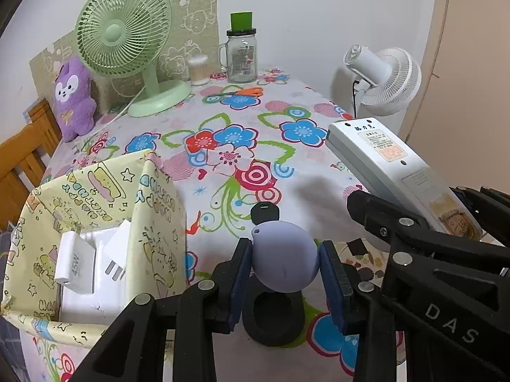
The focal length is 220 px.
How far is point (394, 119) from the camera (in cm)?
114.3
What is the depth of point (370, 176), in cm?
12.0
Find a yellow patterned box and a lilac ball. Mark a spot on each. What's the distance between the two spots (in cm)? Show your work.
Yellow patterned box: at (147, 198), depth ≈ 13.0 cm
Lilac ball: at (284, 251), depth ≈ 11.4 cm
Offset across the image ≈ 10.0 cm
Depth offset = 13.0 - 11.4 = 1.6 cm
Straight-line distance = √(offset across the image² + depth offset²) = √(10.0² + 1.6²) = 10.1 cm
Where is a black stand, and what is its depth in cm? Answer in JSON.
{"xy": [272, 317], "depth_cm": 16.1}
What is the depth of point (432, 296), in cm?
4.6
